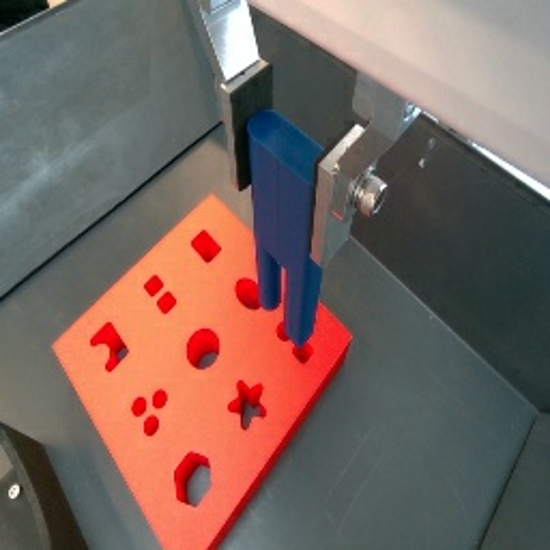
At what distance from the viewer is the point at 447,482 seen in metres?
0.341

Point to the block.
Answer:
[207,366]

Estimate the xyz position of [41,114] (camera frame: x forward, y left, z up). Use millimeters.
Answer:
(454, 310, 164)

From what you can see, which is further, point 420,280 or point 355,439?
point 420,280

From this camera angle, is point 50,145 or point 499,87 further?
point 50,145

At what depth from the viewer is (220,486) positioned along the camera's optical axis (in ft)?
0.978

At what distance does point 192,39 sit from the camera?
54.6 centimetres

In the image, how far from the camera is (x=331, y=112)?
1.417 feet

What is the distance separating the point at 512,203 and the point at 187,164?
43.0 cm

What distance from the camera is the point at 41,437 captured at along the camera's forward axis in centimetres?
36.5

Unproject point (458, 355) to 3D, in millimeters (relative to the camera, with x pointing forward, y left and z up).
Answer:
(397, -227, -72)

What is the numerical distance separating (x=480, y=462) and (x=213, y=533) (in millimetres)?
277

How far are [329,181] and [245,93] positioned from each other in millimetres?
48

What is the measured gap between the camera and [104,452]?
35.7cm

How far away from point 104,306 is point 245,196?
231mm

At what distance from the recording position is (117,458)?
0.308 meters

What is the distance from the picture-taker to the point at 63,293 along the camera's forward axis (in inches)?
17.32

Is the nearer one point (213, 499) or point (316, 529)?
point (213, 499)
